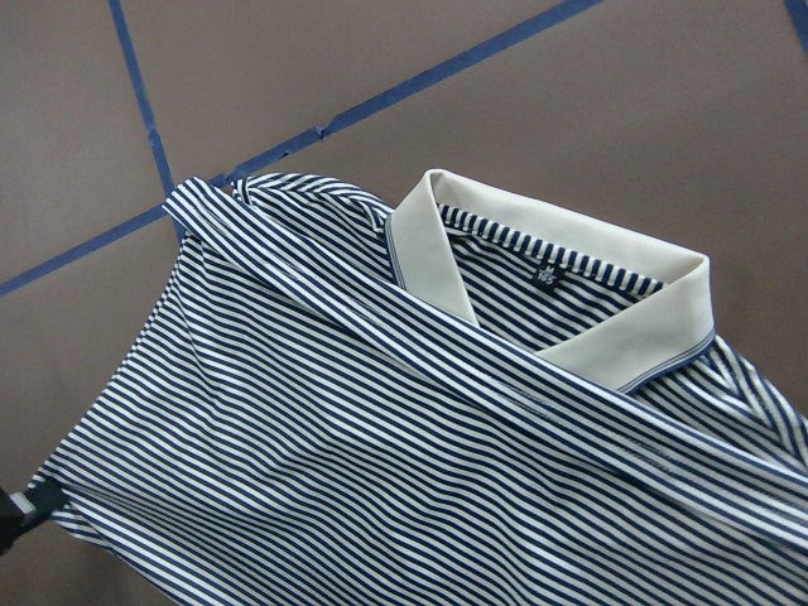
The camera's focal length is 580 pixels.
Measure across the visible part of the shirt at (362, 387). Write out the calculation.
Actual size ≈ 38.8 cm
Edges: (106, 387), (773, 387)
Size in the image = 773 − 106 = 667 px
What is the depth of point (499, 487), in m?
0.295
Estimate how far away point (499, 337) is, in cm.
29.1
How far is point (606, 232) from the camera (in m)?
0.292
